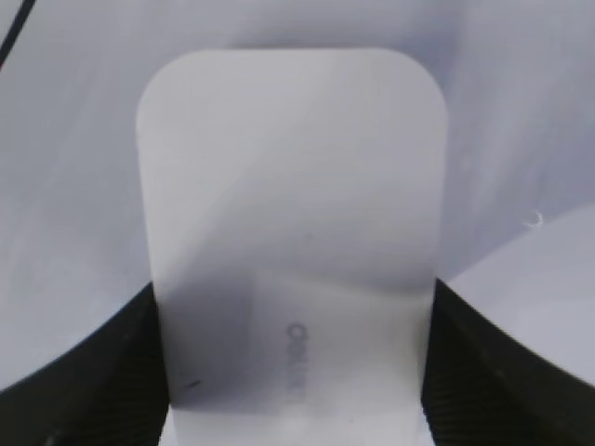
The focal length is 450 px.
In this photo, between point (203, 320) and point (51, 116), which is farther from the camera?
point (51, 116)

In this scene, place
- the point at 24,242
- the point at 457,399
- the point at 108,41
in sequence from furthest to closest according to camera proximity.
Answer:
the point at 24,242 → the point at 108,41 → the point at 457,399

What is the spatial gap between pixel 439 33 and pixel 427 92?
0.04 m

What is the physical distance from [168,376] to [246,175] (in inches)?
2.02

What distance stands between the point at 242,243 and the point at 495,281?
94 millimetres

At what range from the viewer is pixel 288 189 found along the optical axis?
9.0 centimetres

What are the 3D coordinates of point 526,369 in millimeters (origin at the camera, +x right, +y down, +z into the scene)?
(38, 27, 76)

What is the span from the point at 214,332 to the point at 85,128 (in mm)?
69

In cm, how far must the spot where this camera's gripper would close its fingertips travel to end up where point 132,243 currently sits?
5.5

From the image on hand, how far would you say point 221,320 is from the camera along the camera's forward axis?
9.9cm

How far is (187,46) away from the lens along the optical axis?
11.8 cm

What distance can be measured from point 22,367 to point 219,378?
0.10 metres

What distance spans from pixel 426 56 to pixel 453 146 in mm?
26

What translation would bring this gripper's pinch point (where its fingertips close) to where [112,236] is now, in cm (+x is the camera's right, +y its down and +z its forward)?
(-5.6, -1.6, 1.8)

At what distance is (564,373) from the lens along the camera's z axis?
0.08 metres

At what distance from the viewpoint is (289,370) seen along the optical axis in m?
0.10

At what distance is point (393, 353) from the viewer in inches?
4.02

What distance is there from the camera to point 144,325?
9.1cm

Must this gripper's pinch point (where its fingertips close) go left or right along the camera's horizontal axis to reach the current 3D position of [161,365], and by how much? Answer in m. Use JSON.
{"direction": "left", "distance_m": 0.029}

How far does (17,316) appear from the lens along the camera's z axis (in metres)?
0.15

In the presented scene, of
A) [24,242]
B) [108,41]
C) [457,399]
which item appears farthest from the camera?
[24,242]

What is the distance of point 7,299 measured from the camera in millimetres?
148

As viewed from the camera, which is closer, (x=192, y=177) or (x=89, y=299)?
(x=192, y=177)

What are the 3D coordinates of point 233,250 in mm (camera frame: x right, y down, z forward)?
(-14, 9, 94)

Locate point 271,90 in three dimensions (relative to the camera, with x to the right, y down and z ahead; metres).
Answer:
(-0.005, -0.022, 0.086)

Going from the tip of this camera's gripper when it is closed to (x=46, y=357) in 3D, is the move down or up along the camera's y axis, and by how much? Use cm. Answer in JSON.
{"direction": "down", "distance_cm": 2.6}

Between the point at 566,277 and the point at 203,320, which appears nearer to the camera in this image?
the point at 203,320
